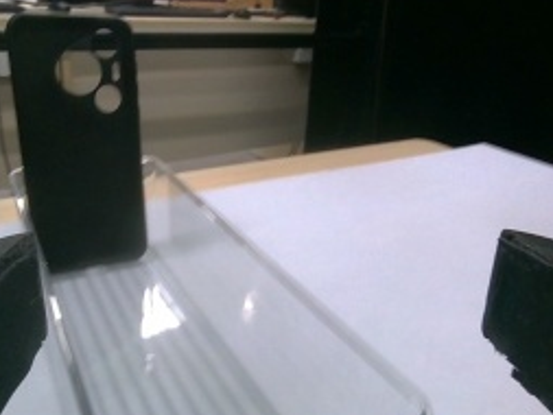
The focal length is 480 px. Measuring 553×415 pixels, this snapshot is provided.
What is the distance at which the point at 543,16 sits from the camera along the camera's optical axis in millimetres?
1130

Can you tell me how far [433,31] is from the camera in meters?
1.388

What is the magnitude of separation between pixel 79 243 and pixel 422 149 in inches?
22.39

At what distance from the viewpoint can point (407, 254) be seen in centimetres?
40.5

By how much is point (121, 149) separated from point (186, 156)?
1.514 meters

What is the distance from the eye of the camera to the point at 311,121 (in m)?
1.594

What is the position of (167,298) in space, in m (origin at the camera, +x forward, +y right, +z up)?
(0.310, -0.074, -0.061)

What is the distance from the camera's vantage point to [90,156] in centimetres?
30.4

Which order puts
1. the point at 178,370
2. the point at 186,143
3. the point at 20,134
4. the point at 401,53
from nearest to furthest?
the point at 178,370 → the point at 20,134 → the point at 401,53 → the point at 186,143

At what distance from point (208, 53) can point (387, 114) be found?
0.654 meters

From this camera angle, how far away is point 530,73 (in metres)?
1.163

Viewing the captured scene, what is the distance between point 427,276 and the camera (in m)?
0.377

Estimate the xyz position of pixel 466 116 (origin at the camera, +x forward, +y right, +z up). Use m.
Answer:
(1.330, 0.496, 0.239)

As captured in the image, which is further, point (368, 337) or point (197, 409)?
point (368, 337)

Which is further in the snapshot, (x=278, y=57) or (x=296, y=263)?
(x=278, y=57)

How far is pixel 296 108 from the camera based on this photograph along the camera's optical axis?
2052mm

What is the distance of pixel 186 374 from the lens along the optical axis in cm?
25.4

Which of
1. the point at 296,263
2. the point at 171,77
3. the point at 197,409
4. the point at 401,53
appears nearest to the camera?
the point at 197,409

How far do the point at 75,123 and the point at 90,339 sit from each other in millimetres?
137

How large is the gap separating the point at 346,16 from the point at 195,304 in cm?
134.9

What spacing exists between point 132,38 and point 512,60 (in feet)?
3.707

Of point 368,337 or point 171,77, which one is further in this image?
point 171,77

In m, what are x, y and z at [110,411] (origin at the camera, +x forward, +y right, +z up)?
(0.226, -0.083, -0.103)
